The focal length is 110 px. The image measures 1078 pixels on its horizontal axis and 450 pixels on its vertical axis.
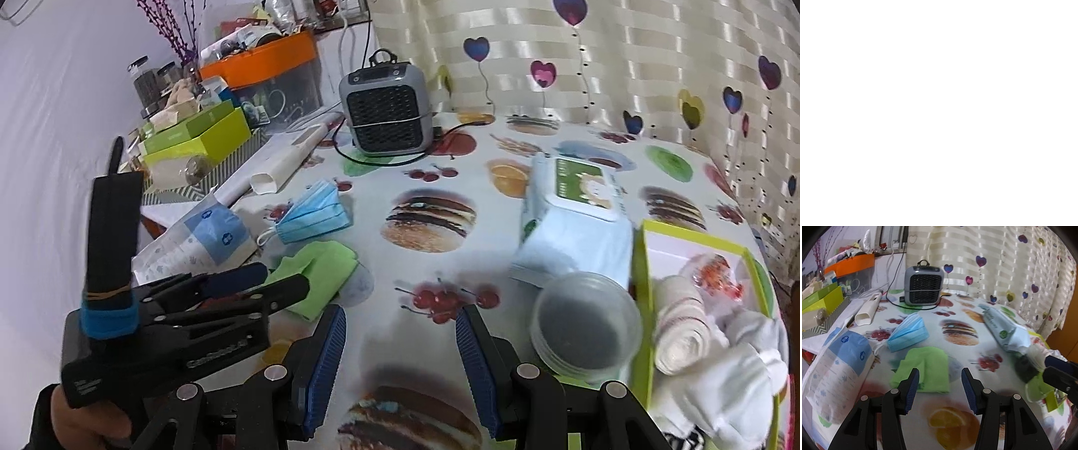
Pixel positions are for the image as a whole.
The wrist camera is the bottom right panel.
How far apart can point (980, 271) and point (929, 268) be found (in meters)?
0.367

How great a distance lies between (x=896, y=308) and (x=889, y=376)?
23.3 cm

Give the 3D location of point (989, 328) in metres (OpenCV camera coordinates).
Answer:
(0.152, -0.044, 0.297)

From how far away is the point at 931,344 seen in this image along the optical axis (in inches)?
8.48

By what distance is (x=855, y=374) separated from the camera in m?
0.107

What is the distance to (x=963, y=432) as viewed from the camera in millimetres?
106

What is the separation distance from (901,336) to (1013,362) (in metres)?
0.259

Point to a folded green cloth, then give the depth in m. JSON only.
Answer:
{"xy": [929, 368], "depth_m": 0.164}

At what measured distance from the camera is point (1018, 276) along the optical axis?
1.322 ft

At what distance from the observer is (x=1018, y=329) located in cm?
20.1

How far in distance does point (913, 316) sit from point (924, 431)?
7.55 inches

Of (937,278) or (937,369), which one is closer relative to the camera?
(937,369)

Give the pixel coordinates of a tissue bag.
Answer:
(838, 369)

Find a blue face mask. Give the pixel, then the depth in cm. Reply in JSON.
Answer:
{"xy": [907, 333], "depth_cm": 19.0}

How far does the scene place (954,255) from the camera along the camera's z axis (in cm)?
36.5

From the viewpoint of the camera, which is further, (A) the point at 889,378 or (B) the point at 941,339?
(B) the point at 941,339

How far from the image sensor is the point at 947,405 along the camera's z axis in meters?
0.135

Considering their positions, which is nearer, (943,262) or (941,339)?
(941,339)

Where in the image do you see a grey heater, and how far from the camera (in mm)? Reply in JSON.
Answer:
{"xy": [923, 286], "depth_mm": 276}

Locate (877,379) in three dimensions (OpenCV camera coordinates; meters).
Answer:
(-0.100, 0.060, 0.144)

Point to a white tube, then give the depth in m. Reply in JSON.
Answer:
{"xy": [868, 310], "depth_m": 0.217}

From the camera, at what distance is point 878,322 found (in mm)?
243
